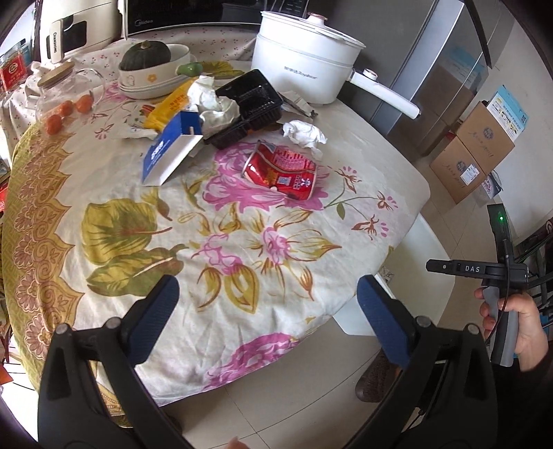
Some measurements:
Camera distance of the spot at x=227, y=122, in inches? That's 9 in.
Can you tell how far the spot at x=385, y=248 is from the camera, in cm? It's 25 cm away.
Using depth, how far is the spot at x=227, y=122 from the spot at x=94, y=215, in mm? It comes to 202 mm.
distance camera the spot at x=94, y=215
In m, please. Maybe 0.19 m.
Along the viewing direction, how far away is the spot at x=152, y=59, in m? Around 0.26 m.
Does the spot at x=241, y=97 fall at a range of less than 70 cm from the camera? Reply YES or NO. YES
